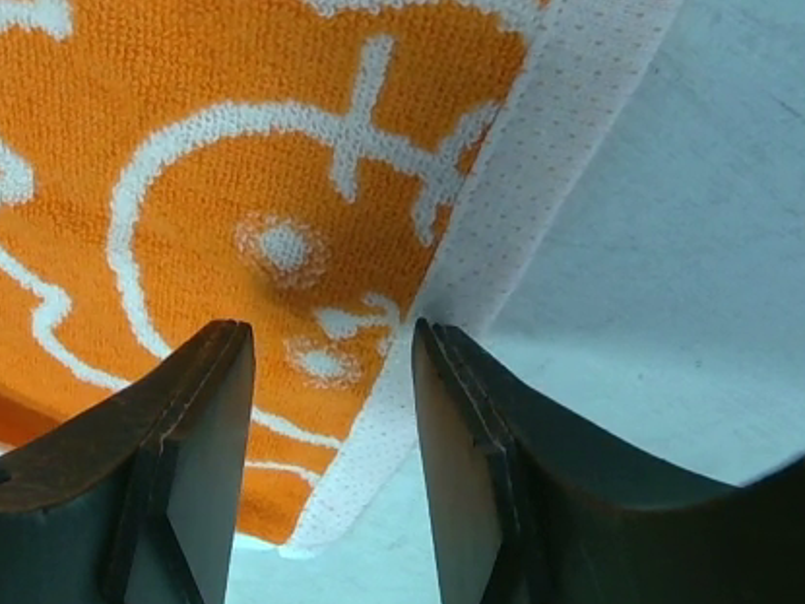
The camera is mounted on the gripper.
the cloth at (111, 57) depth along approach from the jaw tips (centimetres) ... 1.9
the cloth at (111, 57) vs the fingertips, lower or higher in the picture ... higher
